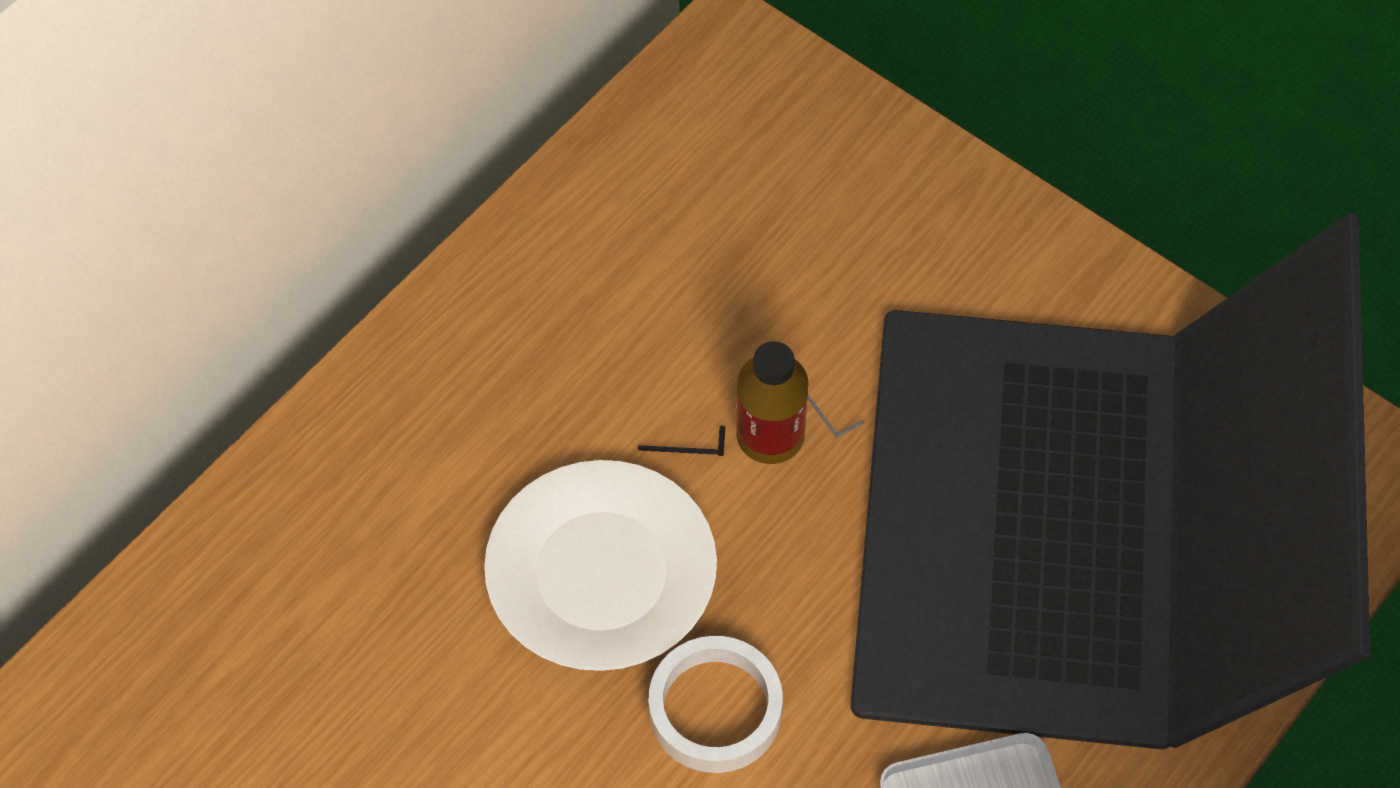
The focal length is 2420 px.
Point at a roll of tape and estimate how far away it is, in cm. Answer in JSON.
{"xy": [723, 654], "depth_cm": 176.5}
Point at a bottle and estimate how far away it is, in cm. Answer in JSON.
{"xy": [771, 404], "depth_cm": 178.5}
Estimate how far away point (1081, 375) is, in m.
1.882
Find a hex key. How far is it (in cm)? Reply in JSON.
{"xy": [829, 425], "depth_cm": 187.2}
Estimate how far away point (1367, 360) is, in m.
2.902
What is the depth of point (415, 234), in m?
2.046
